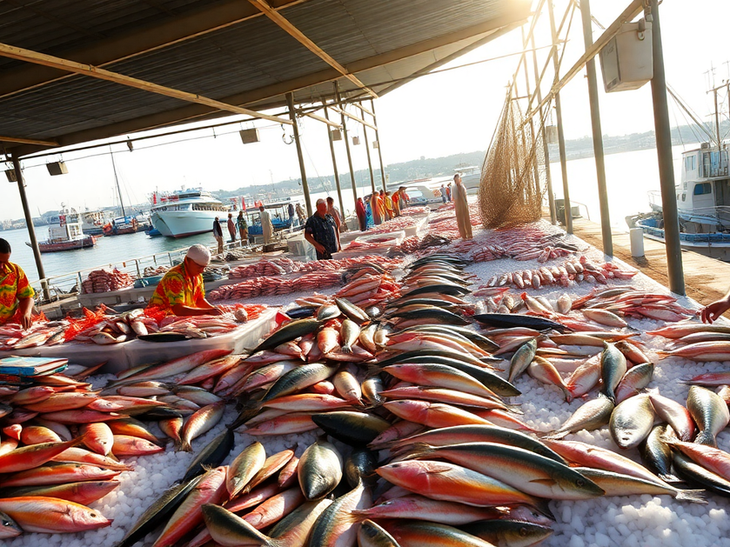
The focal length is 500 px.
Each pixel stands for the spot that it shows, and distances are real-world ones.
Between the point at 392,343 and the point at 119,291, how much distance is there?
851 cm

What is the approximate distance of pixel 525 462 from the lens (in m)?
1.80

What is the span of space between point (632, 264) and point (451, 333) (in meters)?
5.68

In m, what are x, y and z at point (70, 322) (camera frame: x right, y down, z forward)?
(-2.77, 0.46, 4.69)

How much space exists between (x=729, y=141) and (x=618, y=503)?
91.2 ft

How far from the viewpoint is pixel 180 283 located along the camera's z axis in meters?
4.87

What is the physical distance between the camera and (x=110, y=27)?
6521mm

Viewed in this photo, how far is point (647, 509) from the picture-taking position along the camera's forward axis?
1.70 m

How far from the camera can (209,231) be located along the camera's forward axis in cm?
6332

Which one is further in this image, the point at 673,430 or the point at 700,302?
the point at 700,302

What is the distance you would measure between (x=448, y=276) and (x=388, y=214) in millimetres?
15916

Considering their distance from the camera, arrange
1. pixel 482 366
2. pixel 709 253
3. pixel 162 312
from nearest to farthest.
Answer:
pixel 482 366 → pixel 162 312 → pixel 709 253

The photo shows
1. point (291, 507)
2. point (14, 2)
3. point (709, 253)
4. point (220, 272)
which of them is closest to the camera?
point (291, 507)

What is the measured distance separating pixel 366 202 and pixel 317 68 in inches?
337

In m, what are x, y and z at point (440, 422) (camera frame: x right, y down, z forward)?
(0.34, 0.67, 2.23)

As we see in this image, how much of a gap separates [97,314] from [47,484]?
8.29 ft

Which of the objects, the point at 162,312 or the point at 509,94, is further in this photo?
the point at 509,94

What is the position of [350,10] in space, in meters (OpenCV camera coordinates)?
(-0.25, -4.55, 8.59)

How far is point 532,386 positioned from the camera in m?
2.89

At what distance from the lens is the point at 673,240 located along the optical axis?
491 centimetres

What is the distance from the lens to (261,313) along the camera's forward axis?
14.4ft

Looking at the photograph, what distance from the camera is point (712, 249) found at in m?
19.6

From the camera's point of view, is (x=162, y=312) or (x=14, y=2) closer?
(x=162, y=312)
